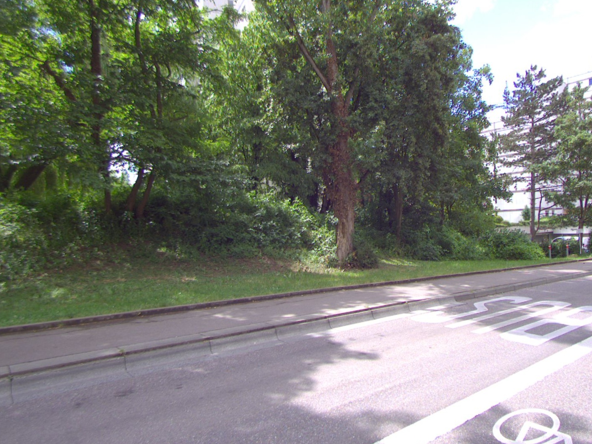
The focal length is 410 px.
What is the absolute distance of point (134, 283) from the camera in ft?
32.0

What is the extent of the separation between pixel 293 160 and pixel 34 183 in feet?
51.6

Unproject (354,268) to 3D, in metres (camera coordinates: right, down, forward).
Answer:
(1.86, 1.41, 13.03)

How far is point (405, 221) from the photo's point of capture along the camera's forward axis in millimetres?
21104

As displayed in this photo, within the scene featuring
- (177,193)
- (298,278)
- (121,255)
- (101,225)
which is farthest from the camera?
(177,193)

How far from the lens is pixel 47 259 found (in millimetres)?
10725

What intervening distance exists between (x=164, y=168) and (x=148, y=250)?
2.55 m

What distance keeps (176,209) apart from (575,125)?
71.7 feet

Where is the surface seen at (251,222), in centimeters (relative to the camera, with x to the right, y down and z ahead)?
(-160, 1, 1510)

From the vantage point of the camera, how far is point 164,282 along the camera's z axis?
9999 mm

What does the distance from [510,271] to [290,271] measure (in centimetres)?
714

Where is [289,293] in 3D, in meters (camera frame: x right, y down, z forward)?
(-0.12, 1.39, 8.38)

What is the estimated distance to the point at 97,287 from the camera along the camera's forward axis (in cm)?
933

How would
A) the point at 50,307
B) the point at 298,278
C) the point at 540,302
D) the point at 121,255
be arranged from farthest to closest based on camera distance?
1. the point at 121,255
2. the point at 298,278
3. the point at 540,302
4. the point at 50,307

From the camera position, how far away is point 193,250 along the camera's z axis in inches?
502

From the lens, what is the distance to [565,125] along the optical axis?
2223 cm

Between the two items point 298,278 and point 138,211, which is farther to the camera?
point 138,211

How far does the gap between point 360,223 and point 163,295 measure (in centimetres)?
1462

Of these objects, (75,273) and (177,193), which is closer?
(75,273)

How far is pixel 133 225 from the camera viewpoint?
13300 millimetres

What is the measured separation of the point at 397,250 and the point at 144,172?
1081cm

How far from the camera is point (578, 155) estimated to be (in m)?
22.6

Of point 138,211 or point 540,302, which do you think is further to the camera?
point 138,211
